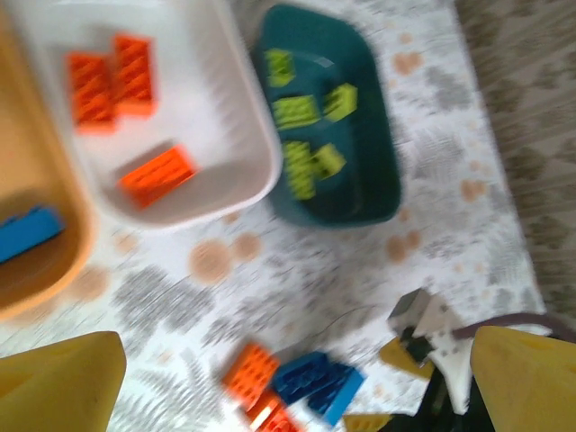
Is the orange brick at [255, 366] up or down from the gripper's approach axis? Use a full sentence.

To aim directly at the orange brick at [255, 366], the end effector must shift, in its own frame, down.

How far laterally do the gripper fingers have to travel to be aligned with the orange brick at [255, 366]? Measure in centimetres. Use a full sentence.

Measured sideways from the fingers, the position of the orange brick at [255, 366] is 3.6 centimetres to the left.

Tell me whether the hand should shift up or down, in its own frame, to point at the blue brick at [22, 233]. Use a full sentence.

In gripper coordinates, pointing straight at the blue brick at [22, 233] requires the gripper to move down.

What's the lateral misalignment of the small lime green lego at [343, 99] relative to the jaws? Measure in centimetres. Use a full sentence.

In the left-right direction, the small lime green lego at [343, 99] is displaced from the claw by 6.1 centimetres to the right.

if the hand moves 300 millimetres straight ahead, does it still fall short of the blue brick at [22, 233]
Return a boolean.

false

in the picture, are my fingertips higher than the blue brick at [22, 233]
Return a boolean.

False.

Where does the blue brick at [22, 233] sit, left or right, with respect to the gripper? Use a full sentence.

For alignment with the blue brick at [22, 233], the direction of travel is left.

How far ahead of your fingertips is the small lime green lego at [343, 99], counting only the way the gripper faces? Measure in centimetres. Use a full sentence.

The forward distance from the fingertips along the tool axis to the small lime green lego at [343, 99] is 38.0 centimetres.

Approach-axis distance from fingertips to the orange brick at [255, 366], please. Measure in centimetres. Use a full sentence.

Only counting the approach direction, the orange brick at [255, 366] is forward of the fingertip plane by 16.3 centimetres.

